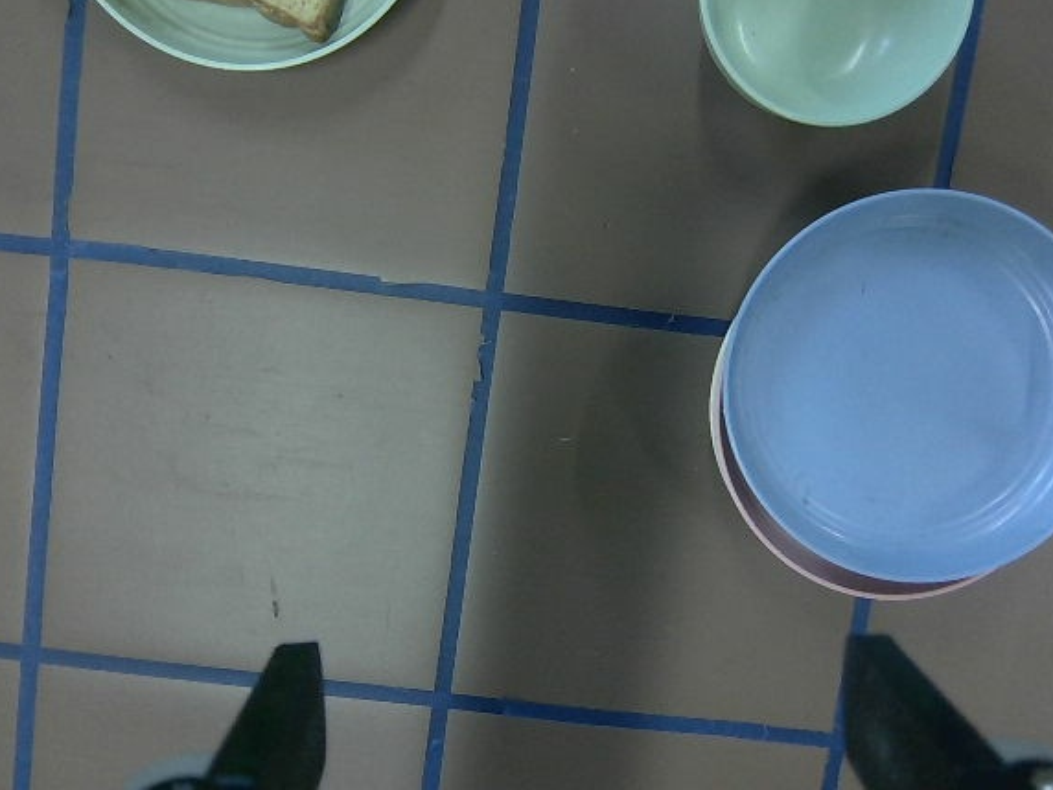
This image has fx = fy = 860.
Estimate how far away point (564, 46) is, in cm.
46.6
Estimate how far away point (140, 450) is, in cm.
49.7
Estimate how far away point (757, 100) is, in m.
0.436
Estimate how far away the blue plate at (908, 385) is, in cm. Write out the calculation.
Actual size ≈ 21.1 cm
Edge pixels: (909, 190), (909, 580)
Size in the image = 580 − 190 = 390 px
Distance from the camera = focal length × actual size ÷ size in the image = 860 × 21.1 ÷ 390 = 46.5 cm
